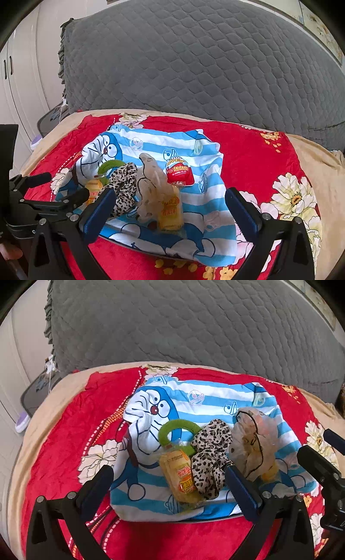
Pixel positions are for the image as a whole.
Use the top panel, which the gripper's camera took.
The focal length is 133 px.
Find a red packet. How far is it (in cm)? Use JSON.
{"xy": [179, 172], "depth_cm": 23.5}
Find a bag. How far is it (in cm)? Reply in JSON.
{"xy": [150, 183], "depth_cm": 18.2}
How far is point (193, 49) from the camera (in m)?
0.367
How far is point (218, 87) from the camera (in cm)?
43.1
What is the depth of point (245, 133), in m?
0.360
